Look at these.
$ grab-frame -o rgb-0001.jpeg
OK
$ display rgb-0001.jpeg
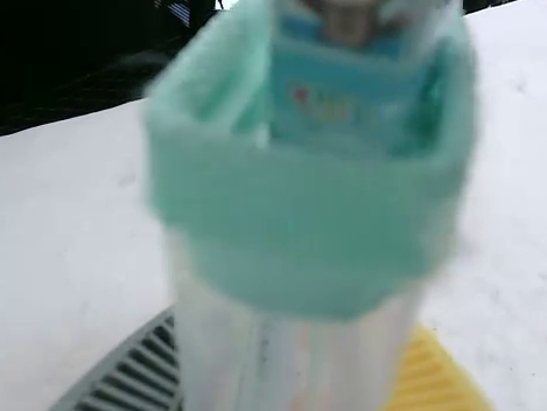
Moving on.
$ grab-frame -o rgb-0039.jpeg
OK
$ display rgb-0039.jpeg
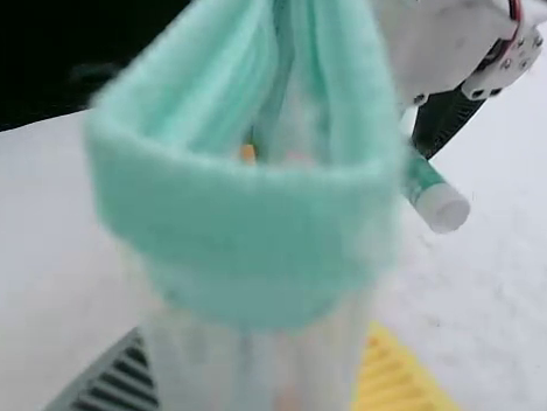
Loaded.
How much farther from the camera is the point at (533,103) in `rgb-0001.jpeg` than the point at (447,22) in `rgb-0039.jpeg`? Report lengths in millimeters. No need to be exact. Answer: 300 millimetres
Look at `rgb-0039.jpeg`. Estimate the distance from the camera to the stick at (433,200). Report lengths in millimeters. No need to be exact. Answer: around 223 millimetres
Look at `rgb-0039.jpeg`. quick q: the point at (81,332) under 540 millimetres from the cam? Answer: yes
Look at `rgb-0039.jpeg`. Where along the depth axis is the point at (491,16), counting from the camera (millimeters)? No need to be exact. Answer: around 183 millimetres
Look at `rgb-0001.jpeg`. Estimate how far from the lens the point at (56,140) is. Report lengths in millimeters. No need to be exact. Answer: around 427 millimetres
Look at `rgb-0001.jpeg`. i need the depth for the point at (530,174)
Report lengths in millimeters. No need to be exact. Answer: around 403 millimetres
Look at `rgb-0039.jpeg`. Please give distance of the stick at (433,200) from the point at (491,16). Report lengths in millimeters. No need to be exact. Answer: around 75 millimetres
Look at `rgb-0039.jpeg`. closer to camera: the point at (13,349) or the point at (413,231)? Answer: the point at (13,349)
